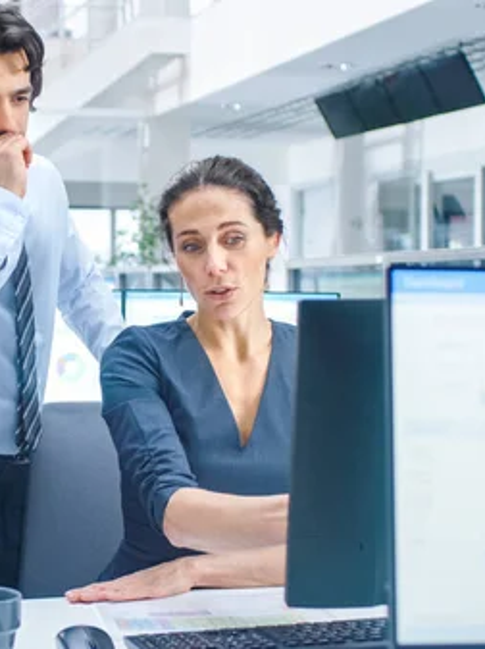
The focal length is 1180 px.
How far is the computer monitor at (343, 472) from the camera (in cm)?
113.9
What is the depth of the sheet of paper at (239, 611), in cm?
146.7
